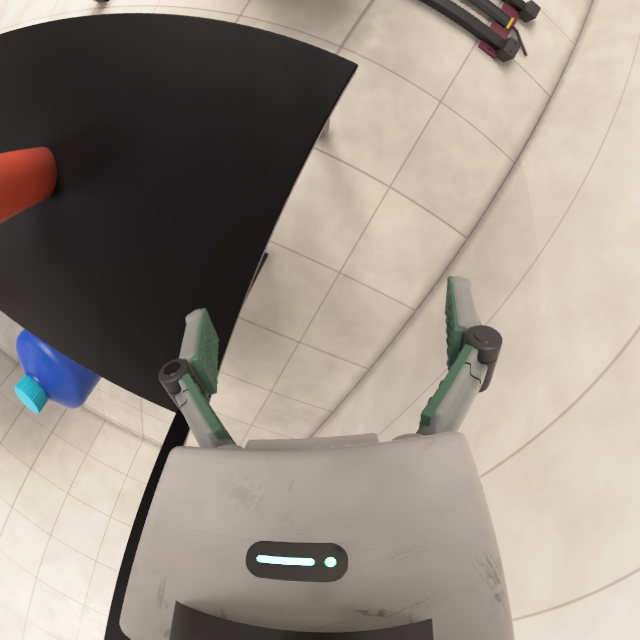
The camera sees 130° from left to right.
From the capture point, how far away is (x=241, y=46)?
0.433ft

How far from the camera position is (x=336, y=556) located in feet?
0.124

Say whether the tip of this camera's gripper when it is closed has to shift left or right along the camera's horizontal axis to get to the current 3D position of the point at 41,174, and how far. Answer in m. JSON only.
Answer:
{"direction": "left", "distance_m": 0.268}

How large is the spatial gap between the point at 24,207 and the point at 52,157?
5.8 centimetres

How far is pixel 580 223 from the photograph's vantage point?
1.257ft

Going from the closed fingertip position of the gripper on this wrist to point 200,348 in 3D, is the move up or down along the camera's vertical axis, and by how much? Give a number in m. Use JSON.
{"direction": "down", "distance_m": 0.020}

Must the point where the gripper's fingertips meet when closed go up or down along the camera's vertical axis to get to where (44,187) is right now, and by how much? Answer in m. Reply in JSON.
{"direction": "up", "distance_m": 0.124}

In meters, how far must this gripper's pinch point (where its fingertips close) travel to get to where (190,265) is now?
0.148

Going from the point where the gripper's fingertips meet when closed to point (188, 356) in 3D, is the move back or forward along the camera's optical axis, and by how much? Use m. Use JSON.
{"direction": "back", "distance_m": 0.039}

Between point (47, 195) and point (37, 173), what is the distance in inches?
1.45

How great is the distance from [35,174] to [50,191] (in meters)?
0.036

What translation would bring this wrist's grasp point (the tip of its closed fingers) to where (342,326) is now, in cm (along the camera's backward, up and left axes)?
(-80.8, -2.8, -7.4)

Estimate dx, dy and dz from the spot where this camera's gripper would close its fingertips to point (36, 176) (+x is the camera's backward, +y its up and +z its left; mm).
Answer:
(15, 128, 268)

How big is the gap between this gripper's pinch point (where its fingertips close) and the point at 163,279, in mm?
177

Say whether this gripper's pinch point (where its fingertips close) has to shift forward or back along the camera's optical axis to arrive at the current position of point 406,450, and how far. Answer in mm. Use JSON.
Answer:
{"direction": "back", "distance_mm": 103}

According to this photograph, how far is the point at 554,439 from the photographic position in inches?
12.70

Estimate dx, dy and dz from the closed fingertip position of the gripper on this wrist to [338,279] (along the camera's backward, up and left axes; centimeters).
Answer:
(-71.1, 11.9, -5.4)

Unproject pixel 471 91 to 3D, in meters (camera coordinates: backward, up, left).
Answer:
(-0.522, 0.633, -0.420)

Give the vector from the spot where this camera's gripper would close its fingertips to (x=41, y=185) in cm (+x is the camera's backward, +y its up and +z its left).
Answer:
(0.3, 12.4, 27.2)

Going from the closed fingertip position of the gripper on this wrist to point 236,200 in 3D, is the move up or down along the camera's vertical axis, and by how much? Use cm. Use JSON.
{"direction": "up", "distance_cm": 8.8}
